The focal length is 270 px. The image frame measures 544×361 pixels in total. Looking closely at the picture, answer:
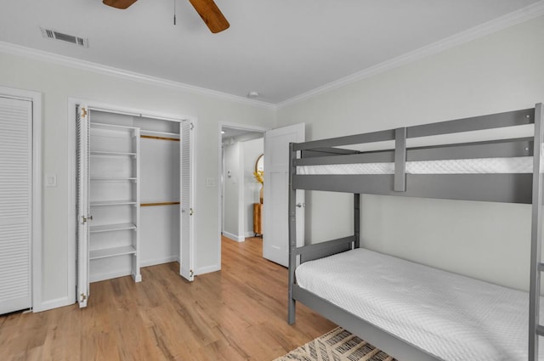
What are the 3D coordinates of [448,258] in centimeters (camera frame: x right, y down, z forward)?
(153, 68, 235)

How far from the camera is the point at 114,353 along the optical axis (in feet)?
6.58

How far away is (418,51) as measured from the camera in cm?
251

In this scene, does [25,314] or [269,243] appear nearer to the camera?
[25,314]

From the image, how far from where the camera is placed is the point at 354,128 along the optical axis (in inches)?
125

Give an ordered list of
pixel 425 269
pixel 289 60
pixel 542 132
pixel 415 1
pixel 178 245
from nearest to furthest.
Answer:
pixel 542 132, pixel 415 1, pixel 425 269, pixel 289 60, pixel 178 245

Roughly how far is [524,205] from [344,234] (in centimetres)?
169

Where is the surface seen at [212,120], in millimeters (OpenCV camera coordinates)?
(-811, -828, 3707)

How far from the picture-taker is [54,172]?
267 cm

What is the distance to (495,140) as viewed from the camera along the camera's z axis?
207 cm

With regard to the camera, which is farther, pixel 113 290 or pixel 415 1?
pixel 113 290

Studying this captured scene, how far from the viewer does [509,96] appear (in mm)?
2037

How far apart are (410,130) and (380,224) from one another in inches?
58.8

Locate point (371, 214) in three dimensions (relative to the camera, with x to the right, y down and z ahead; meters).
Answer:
(1.10, 0.37, 2.97)

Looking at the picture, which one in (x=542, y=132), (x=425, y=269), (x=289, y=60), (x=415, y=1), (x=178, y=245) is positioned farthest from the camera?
(x=178, y=245)

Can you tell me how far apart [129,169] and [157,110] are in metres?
0.98

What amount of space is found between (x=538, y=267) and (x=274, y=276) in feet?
9.24

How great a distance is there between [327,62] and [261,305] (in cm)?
260

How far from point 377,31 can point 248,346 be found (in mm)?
2723

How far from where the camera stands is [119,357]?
1.97 metres

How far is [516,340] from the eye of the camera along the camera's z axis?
1.28 meters

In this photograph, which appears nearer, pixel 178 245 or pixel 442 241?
pixel 442 241

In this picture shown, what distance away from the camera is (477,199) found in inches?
54.8
